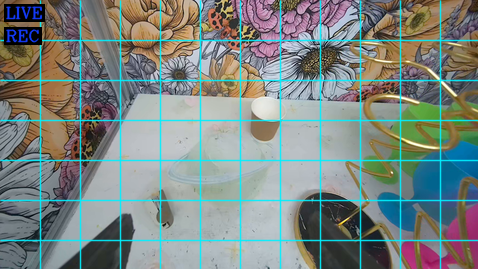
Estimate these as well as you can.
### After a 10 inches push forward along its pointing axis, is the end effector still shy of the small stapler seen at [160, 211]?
nope

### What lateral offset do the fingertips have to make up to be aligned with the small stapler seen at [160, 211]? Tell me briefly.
It comes to 4.3 inches to the left.

